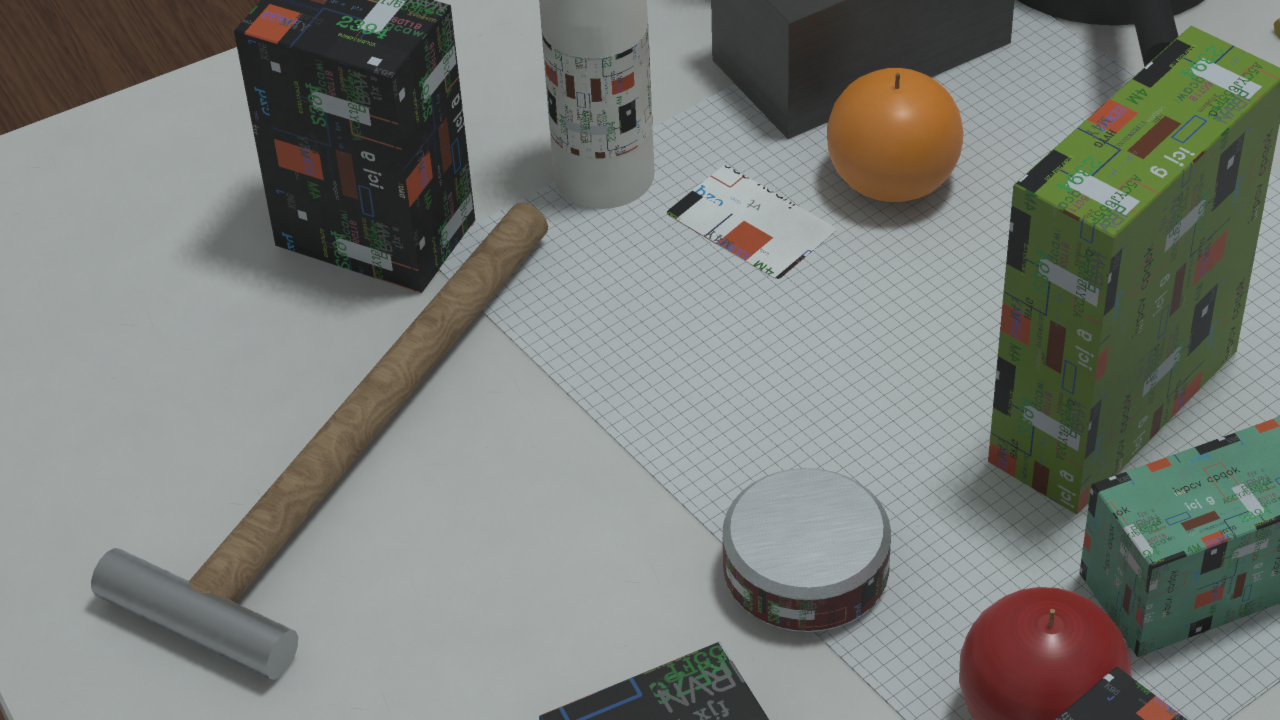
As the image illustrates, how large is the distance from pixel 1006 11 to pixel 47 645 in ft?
2.261

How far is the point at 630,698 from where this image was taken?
1.252 metres

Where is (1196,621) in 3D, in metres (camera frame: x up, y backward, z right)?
(-0.130, -1.299, 0.276)

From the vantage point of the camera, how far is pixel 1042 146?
1.558 m

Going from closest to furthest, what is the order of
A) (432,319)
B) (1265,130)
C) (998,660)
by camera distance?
(998,660) → (1265,130) → (432,319)

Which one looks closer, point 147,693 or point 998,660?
point 998,660

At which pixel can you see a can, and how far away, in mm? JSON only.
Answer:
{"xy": [806, 549], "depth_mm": 1311}

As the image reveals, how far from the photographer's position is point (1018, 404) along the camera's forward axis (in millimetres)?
1343

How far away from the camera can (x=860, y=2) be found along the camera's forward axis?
1.525 meters

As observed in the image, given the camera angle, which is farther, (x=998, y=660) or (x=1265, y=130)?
(x=1265, y=130)

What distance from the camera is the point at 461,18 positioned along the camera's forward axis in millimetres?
1661

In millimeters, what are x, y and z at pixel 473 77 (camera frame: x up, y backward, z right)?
(175, -1622, -103)

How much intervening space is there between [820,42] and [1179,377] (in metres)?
0.301

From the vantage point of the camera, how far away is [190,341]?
1476 mm

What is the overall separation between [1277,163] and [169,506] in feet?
2.201

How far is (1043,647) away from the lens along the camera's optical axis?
1.217m

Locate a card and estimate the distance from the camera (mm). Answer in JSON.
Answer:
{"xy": [751, 222], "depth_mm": 1522}

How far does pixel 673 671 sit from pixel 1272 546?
299 millimetres

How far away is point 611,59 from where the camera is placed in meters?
1.454
